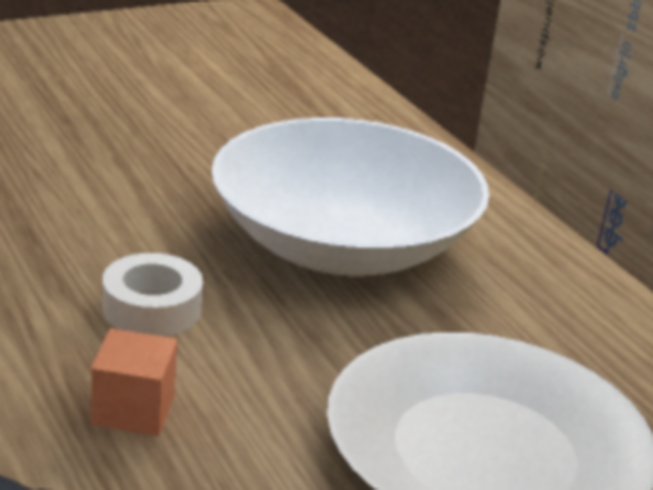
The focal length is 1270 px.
[request] Which of the spot at x=168, y=332 and the spot at x=553, y=175 is the camera farther from?
[reply] the spot at x=553, y=175
[request] The spot at x=585, y=460 — depth? In centimeters, please. A rough figure will do.
[reply] roughly 60 cm
[request] Quick one: how much further out is the spot at x=144, y=91 than the spot at x=82, y=482? In centimeters, please. A rough figure will do.
[reply] roughly 37 cm
